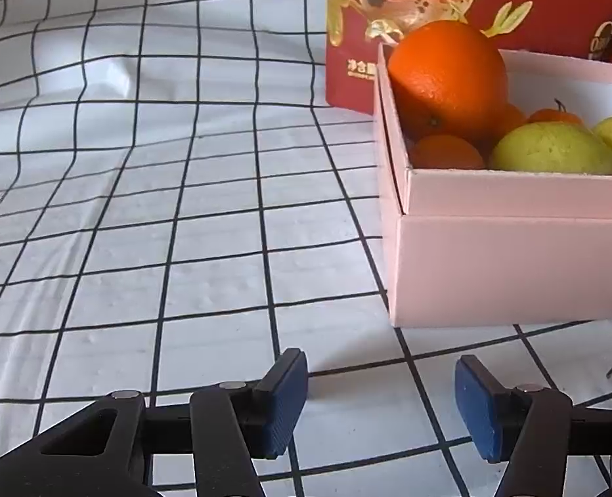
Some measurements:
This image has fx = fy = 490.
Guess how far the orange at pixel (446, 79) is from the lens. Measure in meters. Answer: 0.228
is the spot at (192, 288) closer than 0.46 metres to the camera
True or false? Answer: true
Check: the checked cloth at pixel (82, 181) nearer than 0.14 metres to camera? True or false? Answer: false
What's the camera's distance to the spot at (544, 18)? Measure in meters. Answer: 0.300
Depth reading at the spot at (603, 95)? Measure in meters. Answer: 0.305
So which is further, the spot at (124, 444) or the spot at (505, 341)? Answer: spot at (505, 341)
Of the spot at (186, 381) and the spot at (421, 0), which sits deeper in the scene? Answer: spot at (421, 0)
